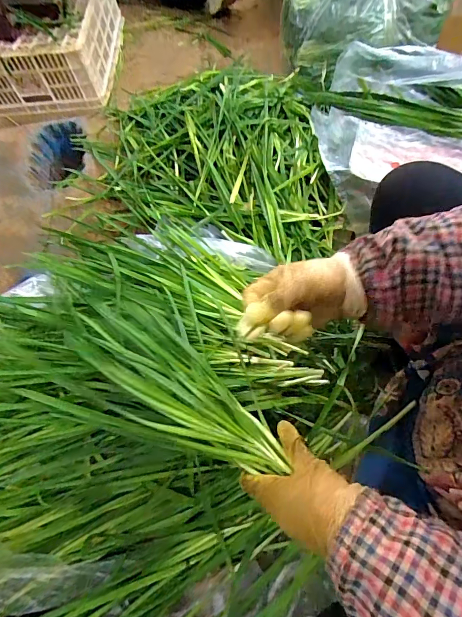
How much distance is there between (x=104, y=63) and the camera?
4.127 ft

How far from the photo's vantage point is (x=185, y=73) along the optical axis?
4.312 feet

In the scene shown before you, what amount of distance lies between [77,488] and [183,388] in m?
0.18

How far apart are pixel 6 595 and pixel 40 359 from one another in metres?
0.28

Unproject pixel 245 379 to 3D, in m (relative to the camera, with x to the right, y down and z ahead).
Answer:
(0.022, 0.093, 0.500)

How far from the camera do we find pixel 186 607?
0.48 metres

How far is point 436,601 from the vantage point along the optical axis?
9.24 inches

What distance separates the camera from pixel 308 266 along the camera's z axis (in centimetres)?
34.8

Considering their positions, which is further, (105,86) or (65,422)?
(105,86)

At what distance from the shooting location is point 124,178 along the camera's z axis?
2.784 ft

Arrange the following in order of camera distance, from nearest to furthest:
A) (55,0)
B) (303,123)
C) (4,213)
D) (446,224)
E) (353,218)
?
1. (446,224)
2. (353,218)
3. (303,123)
4. (4,213)
5. (55,0)

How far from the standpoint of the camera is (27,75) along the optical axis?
3.842ft

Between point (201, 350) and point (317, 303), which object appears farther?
point (201, 350)

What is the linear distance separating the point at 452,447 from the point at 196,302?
36.7cm

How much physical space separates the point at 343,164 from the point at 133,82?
0.91 meters

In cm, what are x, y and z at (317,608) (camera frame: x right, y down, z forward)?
(11.6, 39.0, 48.9)

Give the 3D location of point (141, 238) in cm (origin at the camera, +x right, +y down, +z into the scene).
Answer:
(-14.4, -11.7, 64.5)

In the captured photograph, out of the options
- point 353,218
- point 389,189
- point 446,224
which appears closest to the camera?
point 446,224

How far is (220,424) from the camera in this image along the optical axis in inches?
15.62

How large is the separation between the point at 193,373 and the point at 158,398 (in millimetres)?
47

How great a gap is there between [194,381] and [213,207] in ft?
1.31

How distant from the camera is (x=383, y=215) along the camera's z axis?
49.1 cm
